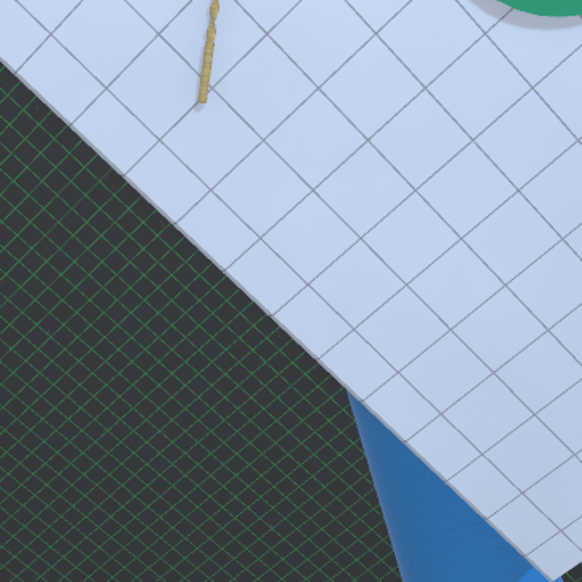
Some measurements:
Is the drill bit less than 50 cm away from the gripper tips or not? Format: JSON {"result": true}
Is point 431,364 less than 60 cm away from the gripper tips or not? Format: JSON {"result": true}
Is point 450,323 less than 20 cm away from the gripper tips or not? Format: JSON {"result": false}
